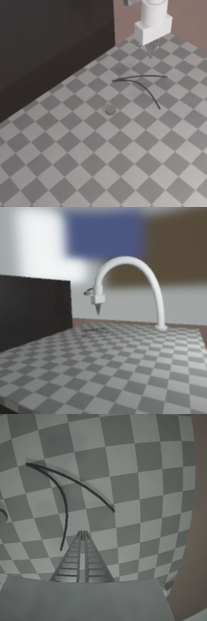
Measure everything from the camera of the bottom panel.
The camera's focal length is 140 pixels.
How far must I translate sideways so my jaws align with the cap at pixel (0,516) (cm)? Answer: The off-center distance of the cap at pixel (0,516) from the gripper centerline is 19.1 cm to the left.
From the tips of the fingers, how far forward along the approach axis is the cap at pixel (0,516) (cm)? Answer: Projected onto the approach axis, the distance from the fingertips to the cap at pixel (0,516) comes to 9.9 cm.
